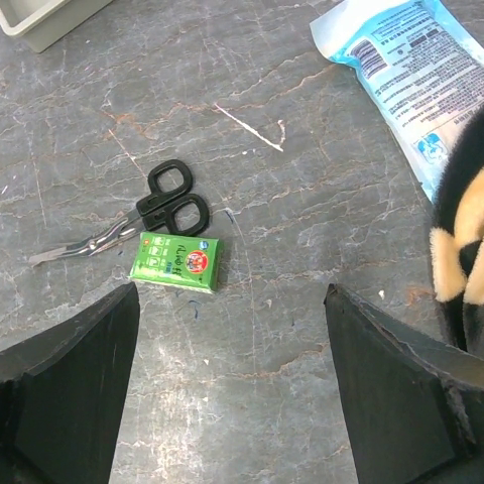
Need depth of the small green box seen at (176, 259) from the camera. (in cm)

29.3

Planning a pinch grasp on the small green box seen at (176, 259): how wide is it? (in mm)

33

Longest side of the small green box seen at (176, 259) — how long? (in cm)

5.7

